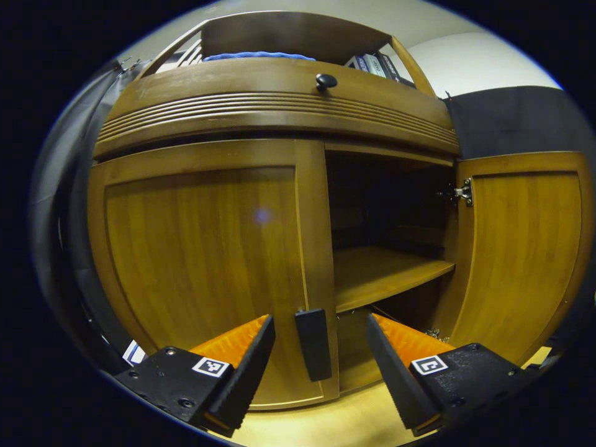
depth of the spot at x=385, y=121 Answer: roughly 7.7 in
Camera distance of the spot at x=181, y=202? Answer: roughly 6.1 in
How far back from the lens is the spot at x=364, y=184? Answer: roughly 20.8 in
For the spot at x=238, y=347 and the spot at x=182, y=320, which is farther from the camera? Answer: the spot at x=182, y=320
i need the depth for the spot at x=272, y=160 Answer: roughly 6.8 in
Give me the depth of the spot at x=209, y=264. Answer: roughly 6.5 in
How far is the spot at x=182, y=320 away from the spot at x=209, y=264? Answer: roughly 3.2 in
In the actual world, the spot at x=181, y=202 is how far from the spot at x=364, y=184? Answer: roughly 19.0 in
